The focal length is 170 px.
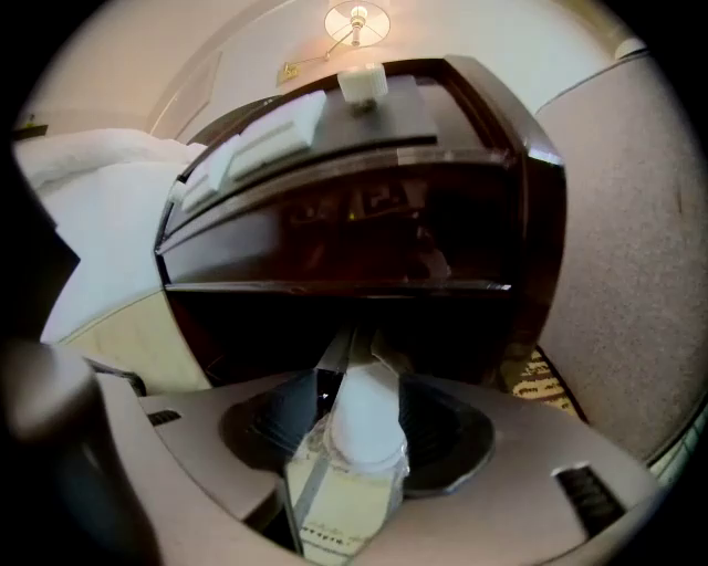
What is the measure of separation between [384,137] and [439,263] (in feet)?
0.264

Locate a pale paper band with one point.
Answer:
[357, 452]

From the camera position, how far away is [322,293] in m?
0.108

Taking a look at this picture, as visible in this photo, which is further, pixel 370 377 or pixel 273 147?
pixel 370 377

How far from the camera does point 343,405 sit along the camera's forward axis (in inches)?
6.41

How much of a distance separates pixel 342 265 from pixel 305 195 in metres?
0.048

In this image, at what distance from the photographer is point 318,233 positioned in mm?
98

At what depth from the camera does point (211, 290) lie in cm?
15.0

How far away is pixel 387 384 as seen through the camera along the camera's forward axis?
17.8cm

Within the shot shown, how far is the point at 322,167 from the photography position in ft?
0.276

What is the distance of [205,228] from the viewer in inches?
4.89

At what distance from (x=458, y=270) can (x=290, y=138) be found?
5.63 inches

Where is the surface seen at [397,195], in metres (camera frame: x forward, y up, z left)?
(0.077, 0.048, -0.023)

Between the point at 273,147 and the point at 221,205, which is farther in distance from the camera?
the point at 221,205

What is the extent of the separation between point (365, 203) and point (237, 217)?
102 mm

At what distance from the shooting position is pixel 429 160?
0.065 m

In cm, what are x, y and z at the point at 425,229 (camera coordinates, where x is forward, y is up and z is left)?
(8.0, 3.0, -3.7)

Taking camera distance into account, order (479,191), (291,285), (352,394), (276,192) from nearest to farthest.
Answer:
1. (479,191)
2. (276,192)
3. (291,285)
4. (352,394)
